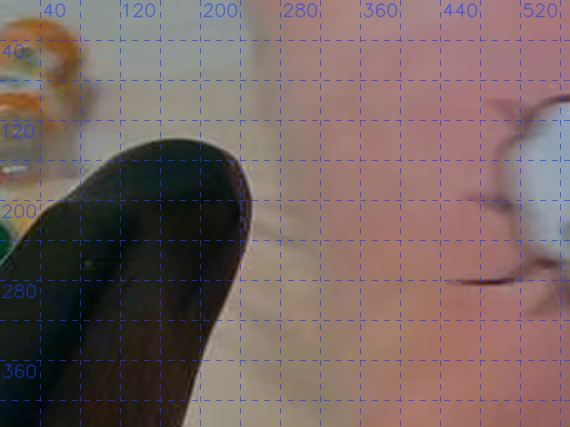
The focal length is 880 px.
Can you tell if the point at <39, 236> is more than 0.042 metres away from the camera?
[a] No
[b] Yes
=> [b]
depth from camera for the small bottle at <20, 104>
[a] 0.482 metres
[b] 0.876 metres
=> [a]
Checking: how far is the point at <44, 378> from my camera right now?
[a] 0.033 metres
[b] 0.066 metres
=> [b]
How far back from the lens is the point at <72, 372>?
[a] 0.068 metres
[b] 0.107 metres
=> [a]
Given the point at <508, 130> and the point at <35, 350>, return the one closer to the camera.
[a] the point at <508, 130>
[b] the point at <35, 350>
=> [b]
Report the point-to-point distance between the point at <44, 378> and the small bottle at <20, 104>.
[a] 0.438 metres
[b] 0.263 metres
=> [a]
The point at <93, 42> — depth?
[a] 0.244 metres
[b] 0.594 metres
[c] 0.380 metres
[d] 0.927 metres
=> [b]
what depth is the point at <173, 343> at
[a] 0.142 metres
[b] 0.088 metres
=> [b]
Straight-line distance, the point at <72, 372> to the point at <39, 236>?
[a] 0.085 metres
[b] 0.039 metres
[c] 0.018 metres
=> [c]
